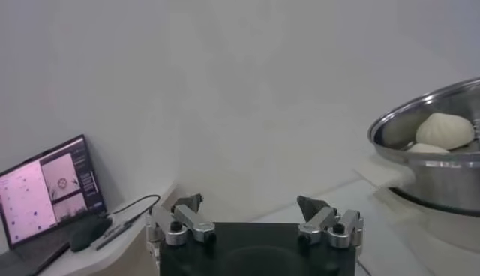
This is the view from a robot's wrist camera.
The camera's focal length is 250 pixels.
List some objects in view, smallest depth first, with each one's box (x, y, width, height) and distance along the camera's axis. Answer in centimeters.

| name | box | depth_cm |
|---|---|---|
| metal steamer pot | [368, 77, 112, 140] | 26.6 |
| white steamed bun | [407, 143, 42, 11] | 39.8 |
| white steamed bun | [416, 112, 58, 38] | 40.4 |
| open laptop | [0, 136, 106, 140] | 81.6 |

